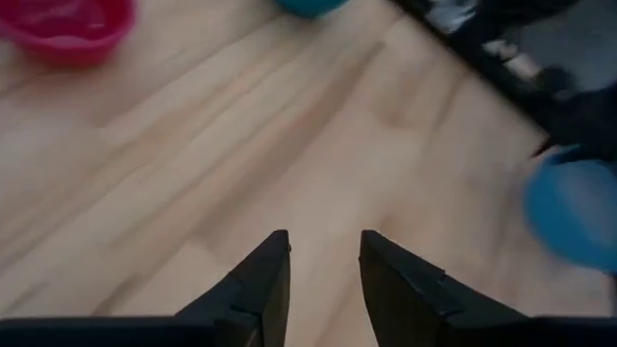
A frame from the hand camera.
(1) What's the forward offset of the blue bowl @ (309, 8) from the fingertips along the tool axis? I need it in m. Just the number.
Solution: 0.407
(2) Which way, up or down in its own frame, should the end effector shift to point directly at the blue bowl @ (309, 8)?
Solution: up
